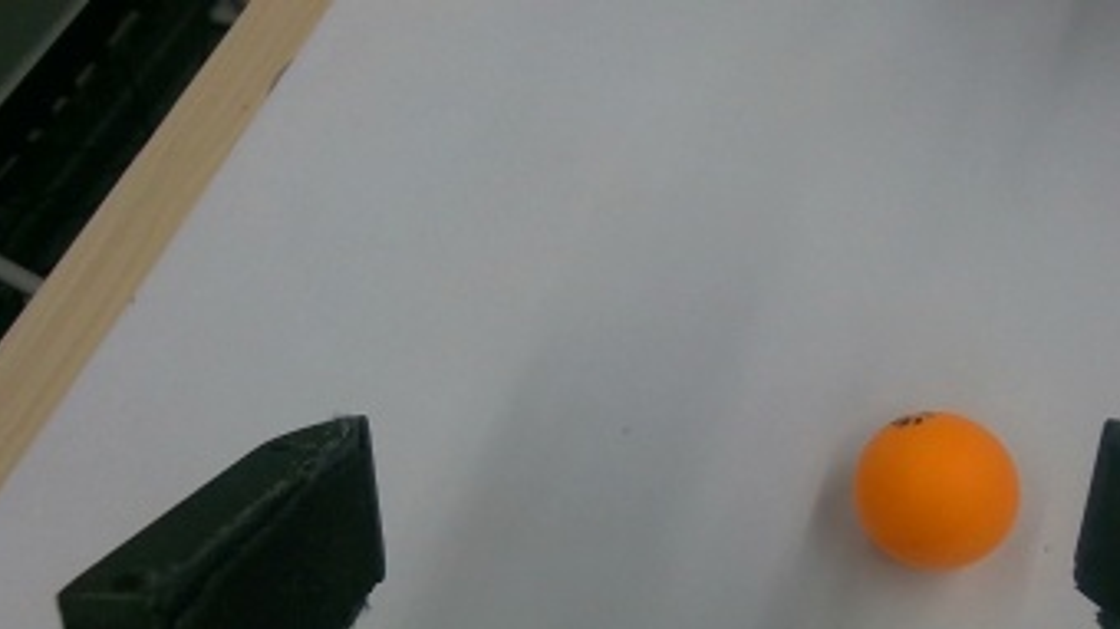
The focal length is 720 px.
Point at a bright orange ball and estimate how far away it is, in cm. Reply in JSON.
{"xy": [933, 472], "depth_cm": 17.2}
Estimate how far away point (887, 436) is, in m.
0.183
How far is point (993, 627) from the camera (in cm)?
19.0
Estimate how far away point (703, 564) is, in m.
0.214
